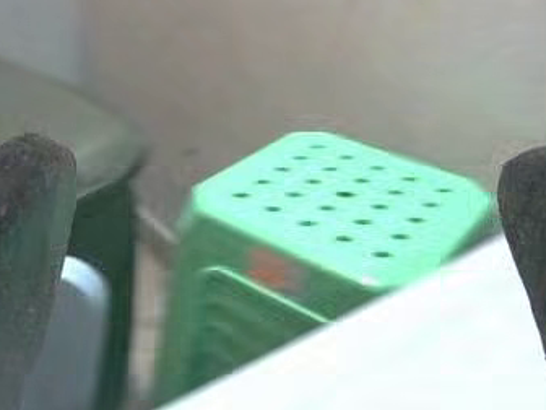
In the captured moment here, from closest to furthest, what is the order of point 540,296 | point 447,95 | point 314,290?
point 540,296
point 314,290
point 447,95

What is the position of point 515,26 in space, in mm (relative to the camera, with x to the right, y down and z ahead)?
(285, -210, 772)

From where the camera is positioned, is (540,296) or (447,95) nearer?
(540,296)

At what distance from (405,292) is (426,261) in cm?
31.3

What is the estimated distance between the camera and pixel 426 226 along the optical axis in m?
0.667

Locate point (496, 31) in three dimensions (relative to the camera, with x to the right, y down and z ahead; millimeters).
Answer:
(266, -207, 784)

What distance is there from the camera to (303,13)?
958 mm

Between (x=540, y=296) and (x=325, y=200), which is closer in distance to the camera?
(x=540, y=296)

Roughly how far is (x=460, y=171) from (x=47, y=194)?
0.810 m

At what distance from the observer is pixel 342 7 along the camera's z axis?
90.1cm

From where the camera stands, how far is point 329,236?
637mm

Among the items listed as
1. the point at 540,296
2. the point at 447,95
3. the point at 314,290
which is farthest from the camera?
the point at 447,95

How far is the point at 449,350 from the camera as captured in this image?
0.910 feet

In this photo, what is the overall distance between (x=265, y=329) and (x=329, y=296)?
0.294 feet

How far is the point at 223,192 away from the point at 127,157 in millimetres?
181

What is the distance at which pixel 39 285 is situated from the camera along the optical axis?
0.085m

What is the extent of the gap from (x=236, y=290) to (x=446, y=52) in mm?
403

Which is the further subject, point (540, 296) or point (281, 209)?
point (281, 209)

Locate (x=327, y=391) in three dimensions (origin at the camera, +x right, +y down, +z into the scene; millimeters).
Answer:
(19, 66, 248)

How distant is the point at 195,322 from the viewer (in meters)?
0.717

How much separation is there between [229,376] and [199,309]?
1.531ft

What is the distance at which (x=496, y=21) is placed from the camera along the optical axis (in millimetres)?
781

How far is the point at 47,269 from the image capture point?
0.089 metres
